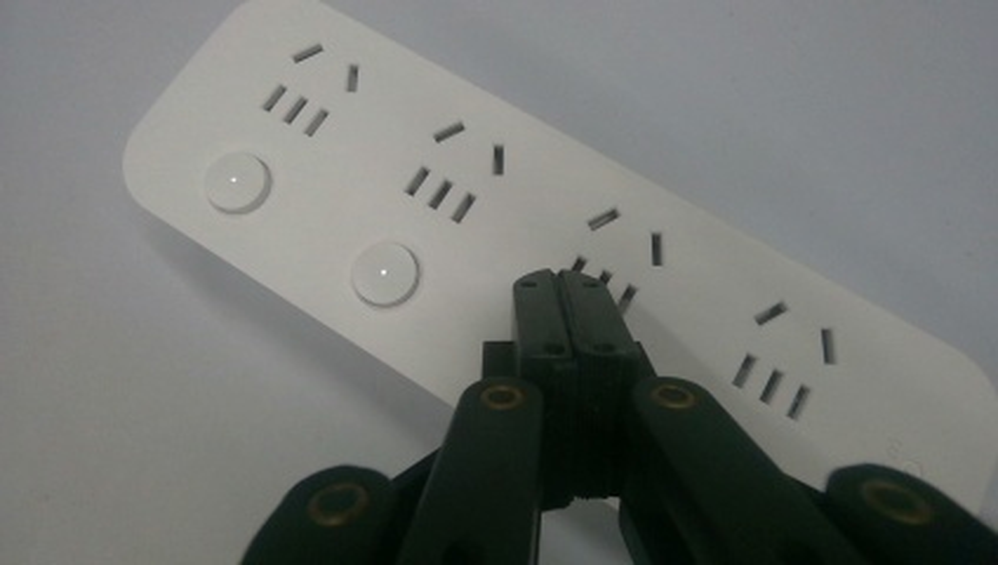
what depth is the round white button at 387,267 at
Give it in inches.
4.4 inches
Please work out how wide the round white button at 387,267 is. Give it in inches.
0.5 inches
What is the depth value of the white power strip, in inches?
4.6 inches
